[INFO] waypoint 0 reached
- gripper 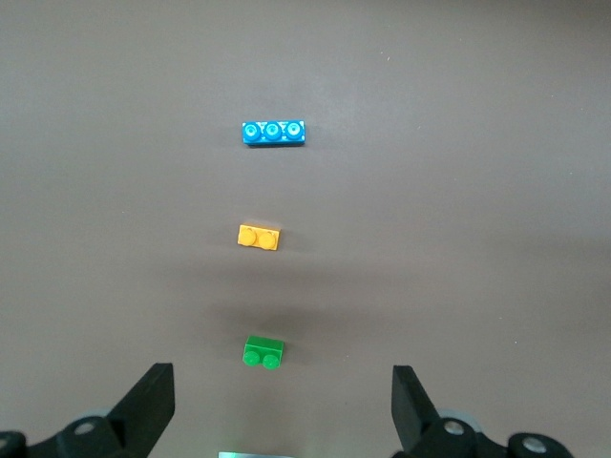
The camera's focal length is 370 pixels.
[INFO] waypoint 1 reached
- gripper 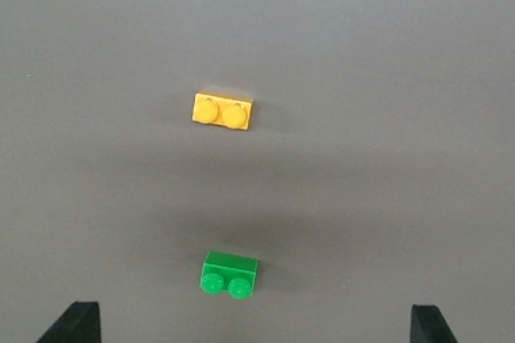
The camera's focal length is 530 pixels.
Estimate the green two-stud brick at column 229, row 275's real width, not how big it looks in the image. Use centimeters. About 6.2 centimeters.
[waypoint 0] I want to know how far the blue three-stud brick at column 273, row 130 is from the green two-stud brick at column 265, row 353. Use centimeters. My estimate is 35.7 centimeters.
